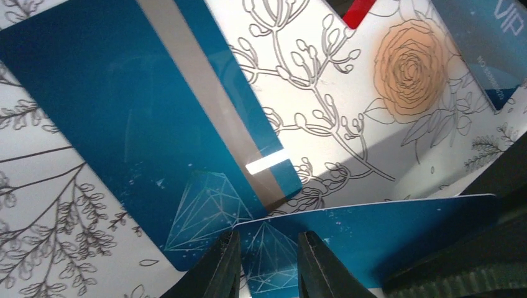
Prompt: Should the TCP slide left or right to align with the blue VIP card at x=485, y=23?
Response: Right!

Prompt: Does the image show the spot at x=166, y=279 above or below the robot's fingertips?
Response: The spot at x=166, y=279 appears below the robot's fingertips in the image.

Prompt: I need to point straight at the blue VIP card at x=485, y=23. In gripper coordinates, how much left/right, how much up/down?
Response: It's 0.095 m to the right and 0.072 m up in the gripper's frame.

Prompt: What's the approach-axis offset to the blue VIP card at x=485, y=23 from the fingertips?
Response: Something like 0.059 m.

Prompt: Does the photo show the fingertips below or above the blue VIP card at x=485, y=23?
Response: The fingertips appear below the blue VIP card at x=485, y=23 in the photo.

